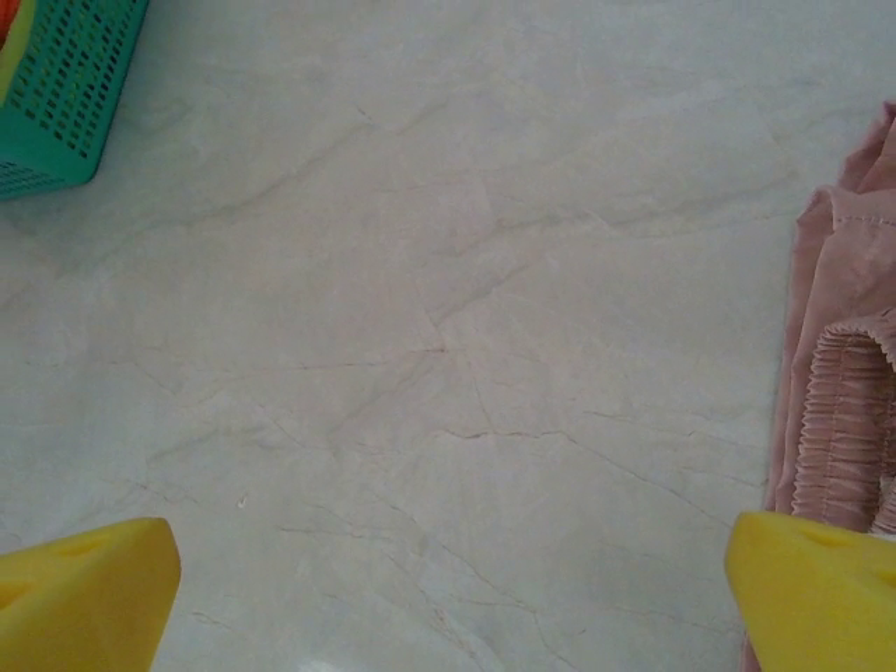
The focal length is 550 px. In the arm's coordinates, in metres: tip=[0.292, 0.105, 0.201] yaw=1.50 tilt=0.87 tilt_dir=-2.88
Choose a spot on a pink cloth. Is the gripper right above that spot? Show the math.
Pink cloth: at (832, 475)
Where the gripper would land: (594, 541)
Error right in the picture ≈ 0.098 m
Error up in the picture ≈ 0.024 m
Picture right, in the arm's axes = (cos(yaw), sin(yaw)) = (cos(1.50), sin(1.50)) = (0.071, 0.997)
Picture up, in the arm's axes = (-sin(yaw), cos(yaw)) = (-0.997, 0.071)
Move = error right × picture right + error up × picture up = 0.098 × (0.071, 0.997) + 0.024 × (-0.997, 0.071) = (-0.017, 0.099) m
New position = tip + move = (0.292, 0.105) + (-0.017, 0.099) = (0.275, 0.204) m
Length of the move = √((-0.017)² + 0.099²) = 0.100 m
Lined up (within 0.02 m)? 0.100 ≥ 0.02, so no
